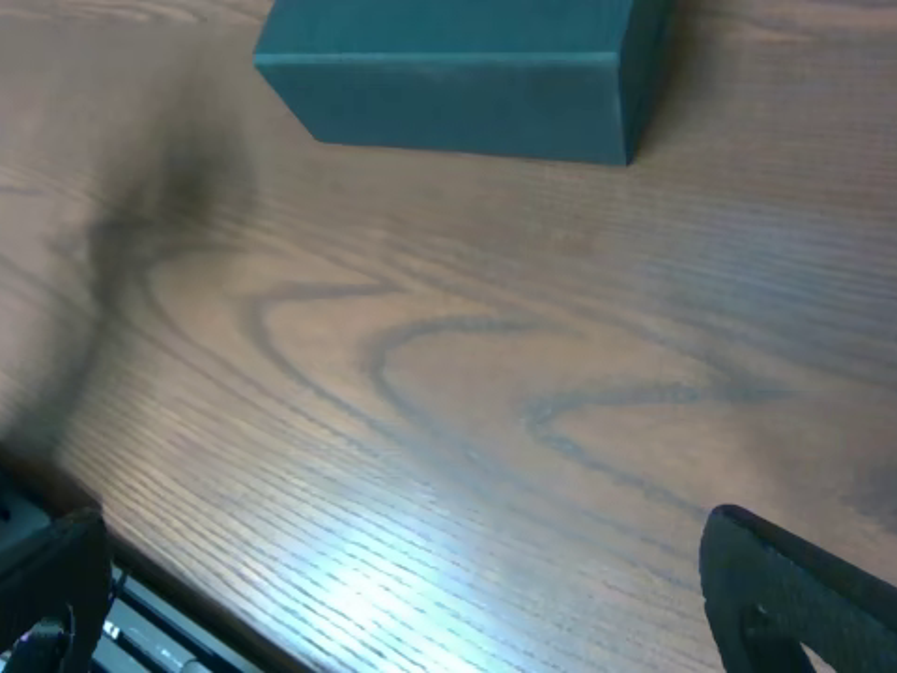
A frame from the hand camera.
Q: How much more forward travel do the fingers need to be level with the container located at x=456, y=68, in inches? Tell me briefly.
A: 9.4 in or so.
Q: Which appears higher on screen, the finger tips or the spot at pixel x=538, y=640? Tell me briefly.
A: In the image, the finger tips appear higher than the spot at pixel x=538, y=640.
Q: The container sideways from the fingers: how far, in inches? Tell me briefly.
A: Estimate: 1.1 in to the right.
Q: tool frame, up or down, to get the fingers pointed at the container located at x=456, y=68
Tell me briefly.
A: The gripper should go up.
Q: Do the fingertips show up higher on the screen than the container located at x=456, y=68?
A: No.
